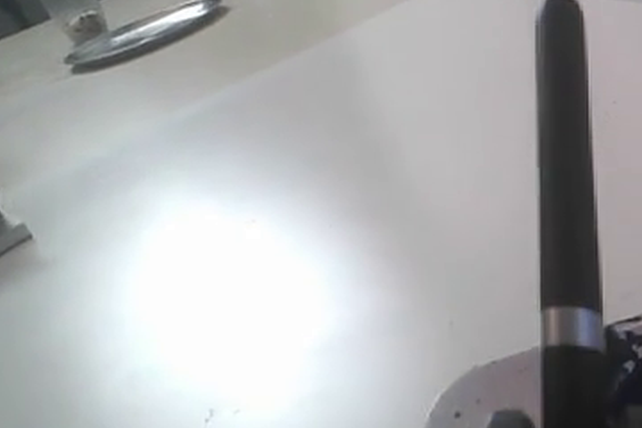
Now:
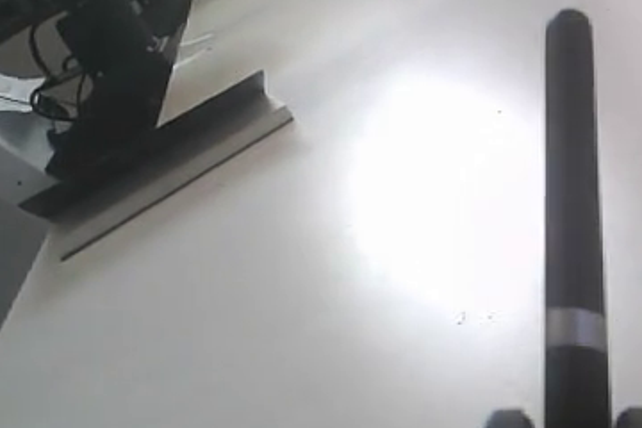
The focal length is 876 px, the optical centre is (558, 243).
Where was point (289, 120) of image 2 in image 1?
[27, 238]
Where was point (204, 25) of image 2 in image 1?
out of view
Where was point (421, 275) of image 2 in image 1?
[169, 379]
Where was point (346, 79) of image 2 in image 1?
[91, 194]
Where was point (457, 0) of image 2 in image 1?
[210, 115]
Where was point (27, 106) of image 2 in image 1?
out of view
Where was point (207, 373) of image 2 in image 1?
out of view
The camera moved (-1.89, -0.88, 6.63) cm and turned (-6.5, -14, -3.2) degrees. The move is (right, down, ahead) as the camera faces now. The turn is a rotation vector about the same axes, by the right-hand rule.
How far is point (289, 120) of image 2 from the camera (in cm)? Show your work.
Match in image 1: (27, 238)
Lens distortion: too large to triangulate
Depth by eye ≈ 77.4 cm
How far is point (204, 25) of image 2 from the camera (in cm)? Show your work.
Match in image 1: out of view, so can't triangulate
Depth by eye ≈ 144.3 cm
